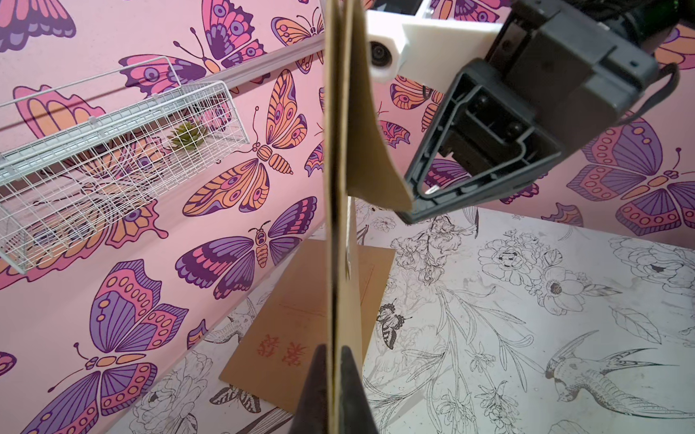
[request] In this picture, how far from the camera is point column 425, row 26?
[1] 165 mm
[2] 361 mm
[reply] [1]
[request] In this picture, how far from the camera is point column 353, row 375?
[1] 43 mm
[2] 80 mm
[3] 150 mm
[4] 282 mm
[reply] [2]
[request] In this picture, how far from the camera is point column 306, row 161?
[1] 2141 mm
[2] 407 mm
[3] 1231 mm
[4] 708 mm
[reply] [4]
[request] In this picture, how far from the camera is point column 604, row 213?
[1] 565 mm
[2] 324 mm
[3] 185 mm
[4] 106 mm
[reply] [1]
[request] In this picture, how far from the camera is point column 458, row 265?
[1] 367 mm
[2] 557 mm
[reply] [2]
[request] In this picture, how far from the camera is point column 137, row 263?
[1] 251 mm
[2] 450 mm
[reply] [2]
